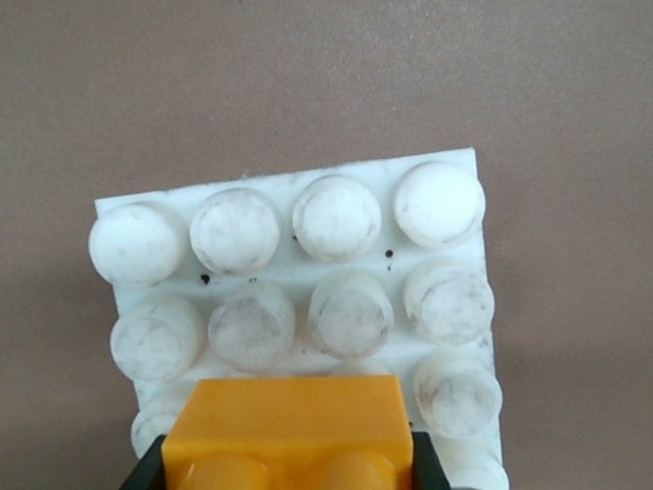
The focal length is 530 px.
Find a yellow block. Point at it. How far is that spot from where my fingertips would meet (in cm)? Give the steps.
Where the fingertips would meet: pixel (294, 455), depth ≈ 16.4 cm
Yellow block: pixel (298, 461), depth ≈ 12.9 cm
Forward = object depth − fingertip depth = 12.9 − 16.4 = -3.5 cm
Right of the fingertips ≈ 0.3 cm
Down from the fingertips ≈ -1.2 cm
Straight-line distance = √(forward² + right² + down²) = √((-3.5)² + 0.3² + (-1.2)²) = 3.7 cm
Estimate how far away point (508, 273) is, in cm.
18.5
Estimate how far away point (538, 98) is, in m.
0.17
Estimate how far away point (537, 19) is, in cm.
17.0
